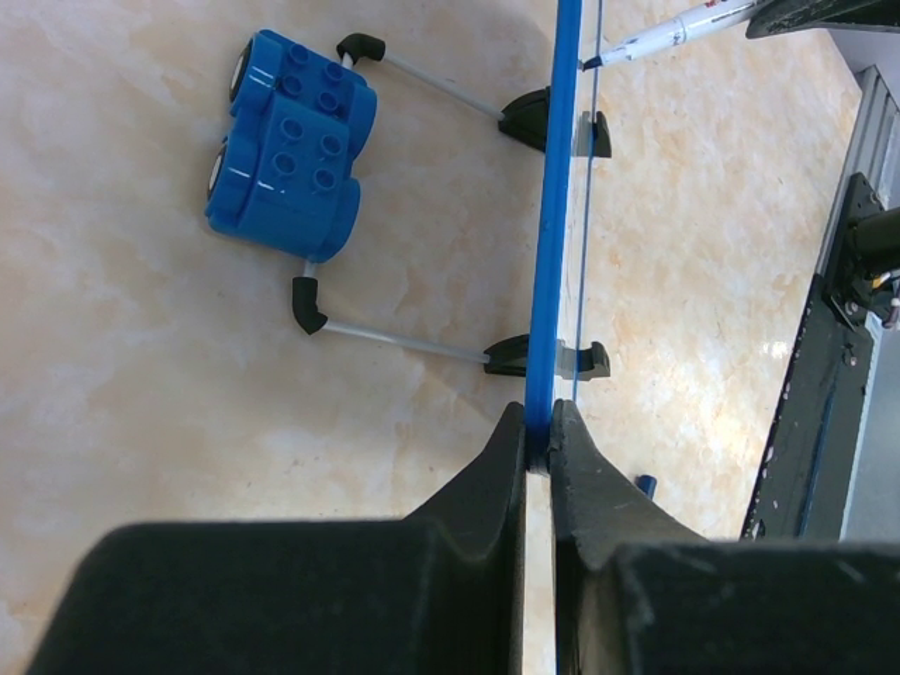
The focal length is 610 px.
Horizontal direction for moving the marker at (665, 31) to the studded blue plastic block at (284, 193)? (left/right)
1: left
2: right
1
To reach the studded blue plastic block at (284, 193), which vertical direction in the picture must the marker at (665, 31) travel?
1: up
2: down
2
